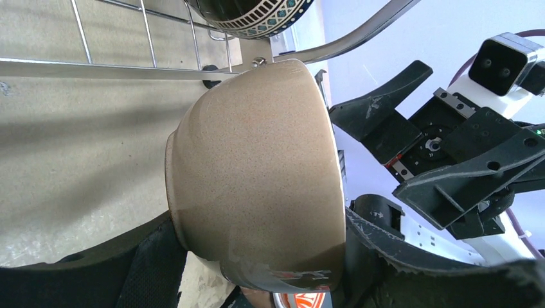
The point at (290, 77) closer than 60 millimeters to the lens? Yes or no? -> no
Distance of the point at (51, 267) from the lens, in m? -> 0.064 meters
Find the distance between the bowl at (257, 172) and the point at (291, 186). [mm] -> 12 millimeters
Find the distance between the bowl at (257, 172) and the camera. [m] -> 0.094 meters
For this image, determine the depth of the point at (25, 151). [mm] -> 142 millimeters
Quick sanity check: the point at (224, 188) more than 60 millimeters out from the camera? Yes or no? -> yes
